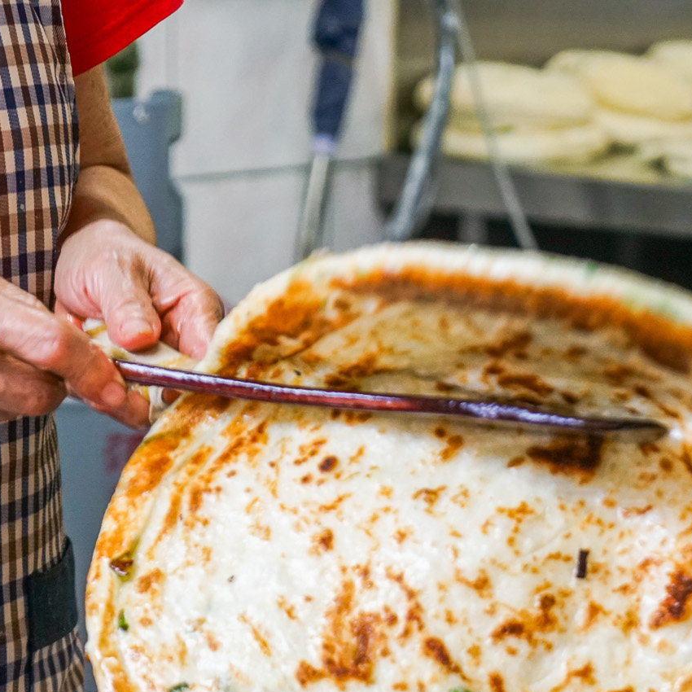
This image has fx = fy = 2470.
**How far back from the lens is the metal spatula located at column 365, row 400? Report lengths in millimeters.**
Approximately 969 millimetres

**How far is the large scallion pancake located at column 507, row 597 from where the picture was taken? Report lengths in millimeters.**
Approximately 1063 millimetres

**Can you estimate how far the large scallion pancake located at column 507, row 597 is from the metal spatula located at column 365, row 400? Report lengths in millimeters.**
Approximately 135 millimetres

